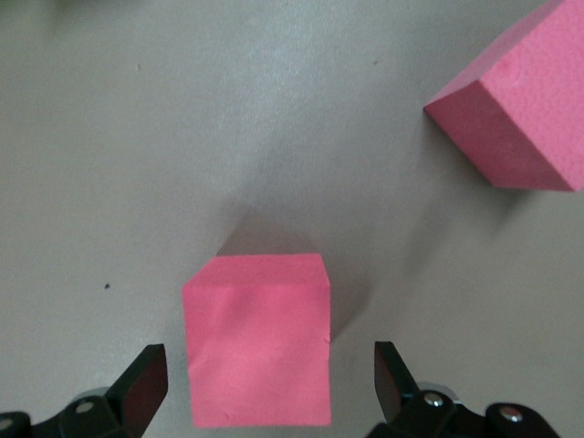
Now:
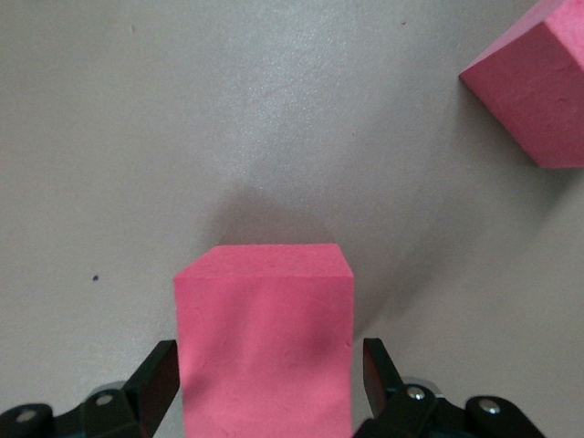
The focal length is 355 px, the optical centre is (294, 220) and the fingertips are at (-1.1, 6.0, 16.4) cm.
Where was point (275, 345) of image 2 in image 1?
[267, 342]
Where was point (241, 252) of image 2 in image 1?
[237, 263]
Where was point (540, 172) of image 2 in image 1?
[494, 189]
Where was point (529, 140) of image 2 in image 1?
[482, 164]
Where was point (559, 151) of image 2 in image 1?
[505, 175]
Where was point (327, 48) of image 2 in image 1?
[309, 84]
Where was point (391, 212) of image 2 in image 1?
[366, 225]
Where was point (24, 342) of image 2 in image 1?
[42, 344]
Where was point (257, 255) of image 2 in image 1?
[251, 266]
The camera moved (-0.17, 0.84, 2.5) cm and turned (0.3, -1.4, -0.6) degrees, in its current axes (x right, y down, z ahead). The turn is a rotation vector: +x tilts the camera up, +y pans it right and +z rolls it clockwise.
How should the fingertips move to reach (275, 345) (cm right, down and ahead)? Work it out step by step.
Same point in image 1: (267, 342)
Lens distortion: small
With the camera's turn undone = (267, 342) rotated by (-0.3, 1.4, 0.6) degrees = (274, 344)
Disparity in x = 274 − 275 = -1 px, too small to triangulate
Depth ≈ 11.6 cm
Right of the camera = (x − centre x) × depth / focal length = (275 − 294) × 11.6 / 355 = -0.6 cm
Down from the camera = (y − centre y) × depth / focal length = (345 − 220) × 11.6 / 355 = 4.1 cm
From the fingertips = (right, down, depth) − fingertips = (-0.6, 4.1, 11.6) − (-1.1, 6.0, 16.4) = (0.5, -1.9, -4.8) cm
Between the fingers? no
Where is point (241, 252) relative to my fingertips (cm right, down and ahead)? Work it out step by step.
Same point in image 1: (237, 263)
Lens distortion: small
With the camera's turn undone = (237, 263) rotated by (-0.3, 1.4, 0.6) degrees = (245, 264)
Disparity in y = 264 − 252 = 12 px
Pixels from centre = 264 − 220 = 44 px
Depth = (focal length × move down − pixels from centre × move ahead) / disparity = (355 × 0.84 − 44 × 2.5) / 12 = (298.2 − 110) / 12 = 188.2 / 12 = 15.7 cm
Right of the camera = (x − centre x) × depth / focal length = (241 − 294) × 15.7 / 355 = -2.3 cm
Down from the camera = (y − centre y) × depth / focal length = (252 − 220) × 15.7 / 355 = 1.4 cm
From the fingertips = (right, down, depth) − fingertips = (-2.3, 1.4, 15.7) − (-1.1, 6.0, 16.4) = (-1.2, -4.6, -0.7) cm
Between the fingers? no
